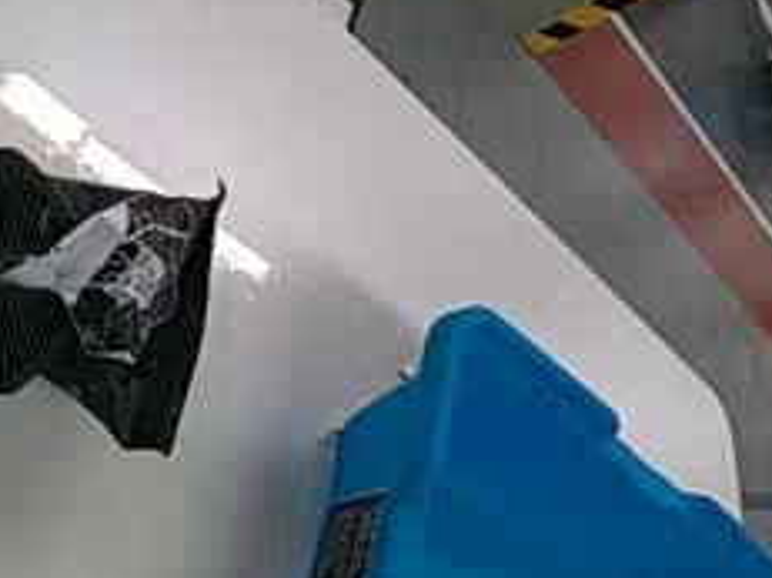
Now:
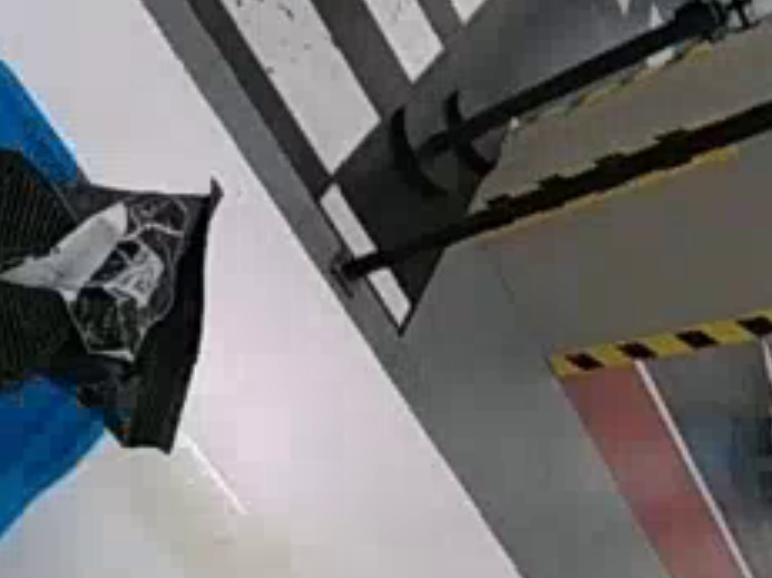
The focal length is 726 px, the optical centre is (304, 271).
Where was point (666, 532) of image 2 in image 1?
[674, 193]
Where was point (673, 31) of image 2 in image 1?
out of view
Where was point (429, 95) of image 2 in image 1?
out of view
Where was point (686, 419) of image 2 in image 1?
[681, 79]
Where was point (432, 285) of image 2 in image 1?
out of view
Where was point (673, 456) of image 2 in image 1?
[672, 118]
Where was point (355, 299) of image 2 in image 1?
hidden
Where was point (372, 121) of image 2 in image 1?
out of view
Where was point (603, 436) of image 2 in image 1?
[595, 110]
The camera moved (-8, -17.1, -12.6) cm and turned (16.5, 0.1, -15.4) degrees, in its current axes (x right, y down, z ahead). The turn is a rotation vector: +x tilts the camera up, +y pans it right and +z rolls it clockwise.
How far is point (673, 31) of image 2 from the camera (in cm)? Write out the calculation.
Same point in image 1: out of view, so can't triangulate
Depth: about 186.8 cm
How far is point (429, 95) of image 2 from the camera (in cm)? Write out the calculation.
Same point in image 1: out of view, so can't triangulate
Depth: about 252.6 cm
